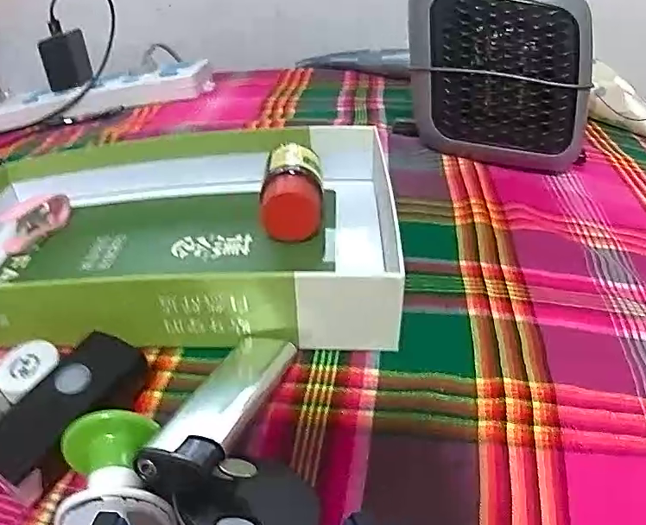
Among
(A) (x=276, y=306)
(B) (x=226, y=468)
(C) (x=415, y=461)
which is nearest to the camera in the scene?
(B) (x=226, y=468)

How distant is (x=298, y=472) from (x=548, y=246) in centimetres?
18.2

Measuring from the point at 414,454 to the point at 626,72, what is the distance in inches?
28.31

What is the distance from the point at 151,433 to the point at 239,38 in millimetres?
656

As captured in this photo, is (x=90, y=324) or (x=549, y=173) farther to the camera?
(x=549, y=173)

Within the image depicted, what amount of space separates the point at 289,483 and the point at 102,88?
0.489m

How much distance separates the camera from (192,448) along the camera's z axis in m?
0.127

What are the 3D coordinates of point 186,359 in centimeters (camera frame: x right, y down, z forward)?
(-5.1, 3.6, 19.5)

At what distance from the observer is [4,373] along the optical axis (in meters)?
0.167

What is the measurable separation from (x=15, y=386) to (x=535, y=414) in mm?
185

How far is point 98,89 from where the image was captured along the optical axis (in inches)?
19.58

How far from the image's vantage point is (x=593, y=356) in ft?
0.637

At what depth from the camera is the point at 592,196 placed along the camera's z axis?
0.317m

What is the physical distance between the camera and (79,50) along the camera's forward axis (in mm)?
512

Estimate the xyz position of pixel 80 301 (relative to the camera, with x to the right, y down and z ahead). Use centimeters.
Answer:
(-9.1, 1.2, 18.6)

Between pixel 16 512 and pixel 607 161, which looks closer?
pixel 16 512

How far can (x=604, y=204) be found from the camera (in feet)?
1.011

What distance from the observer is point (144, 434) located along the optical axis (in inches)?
5.43

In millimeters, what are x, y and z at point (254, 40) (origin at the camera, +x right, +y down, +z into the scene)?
(-80, -310, 684)

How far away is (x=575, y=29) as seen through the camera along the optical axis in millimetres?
278

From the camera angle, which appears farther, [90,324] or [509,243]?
[509,243]

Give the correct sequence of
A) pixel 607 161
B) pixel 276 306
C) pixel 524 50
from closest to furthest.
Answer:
pixel 276 306 → pixel 524 50 → pixel 607 161

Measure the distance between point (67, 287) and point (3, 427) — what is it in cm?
6.0
